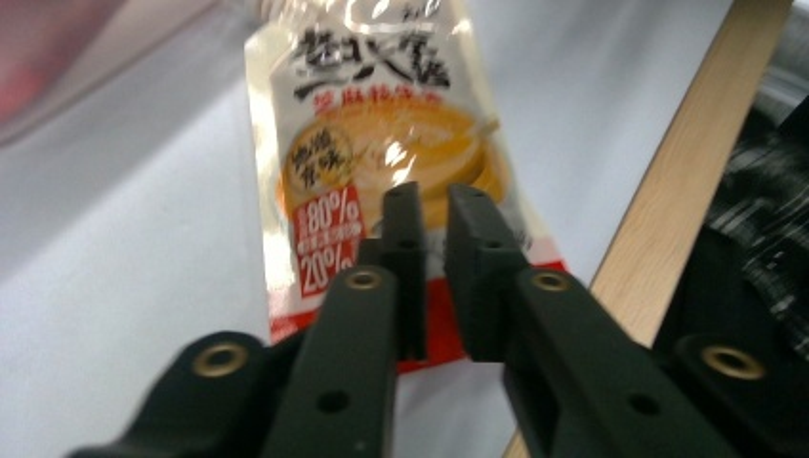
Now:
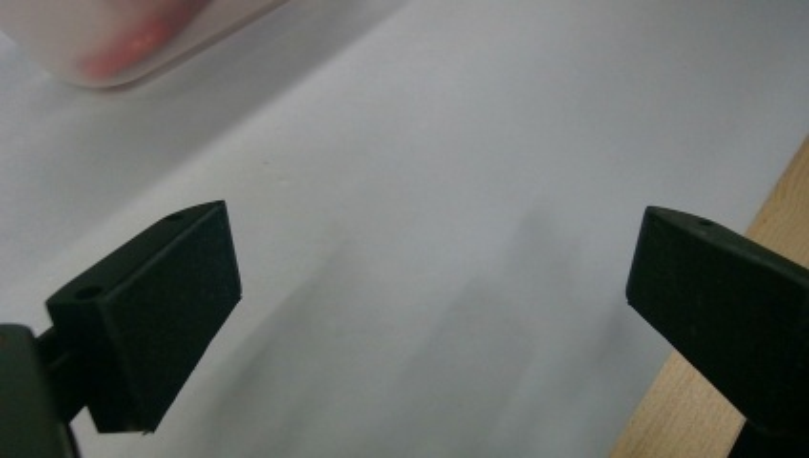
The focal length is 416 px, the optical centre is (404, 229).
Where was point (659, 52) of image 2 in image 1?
[543, 56]
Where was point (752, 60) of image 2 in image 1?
[626, 56]
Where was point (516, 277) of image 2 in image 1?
hidden
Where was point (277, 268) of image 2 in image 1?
[185, 316]
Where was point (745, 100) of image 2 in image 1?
[621, 95]
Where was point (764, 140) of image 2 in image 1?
[639, 132]
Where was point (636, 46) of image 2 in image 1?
[522, 52]
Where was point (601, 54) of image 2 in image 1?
[491, 62]
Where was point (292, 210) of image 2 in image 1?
[197, 255]
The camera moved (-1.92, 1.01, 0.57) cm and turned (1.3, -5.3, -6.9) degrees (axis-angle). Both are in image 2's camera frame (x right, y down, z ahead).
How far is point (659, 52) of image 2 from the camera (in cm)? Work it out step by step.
In image 1: (543, 56)
Lens distortion: small
With the camera's turn undone = (543, 56) rotated by (-1.3, 5.3, 6.9) degrees = (606, 81)
Shift in x = 606 − 659 = -53 px
Pixels from centre = 606 − 404 = 202 px
Depth = (focal length × move right − pixels from centre × move ahead) / shift = (416 × (-1.92) − 202 × 0.57) / (-53) = (-798.72 − 115.14) / (-53) = -913.86 / (-53) = 17.2 cm
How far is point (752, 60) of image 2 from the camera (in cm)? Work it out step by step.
In image 1: (626, 56)
Lens distortion: small
With the camera's turn undone = (626, 56) rotated by (-1.3, 5.3, 6.9) degrees = (696, 89)
Shift in x = 696 − 752 = -56 px
Pixels from centre = 696 − 404 = 292 px
Depth = (focal length × move right − pixels from centre × move ahead) / shift = (416 × (-1.92) − 292 × 0.57) / (-56) = (-798.72 − 166.44) / (-56) = -965.16 / (-56) = 17.2 cm
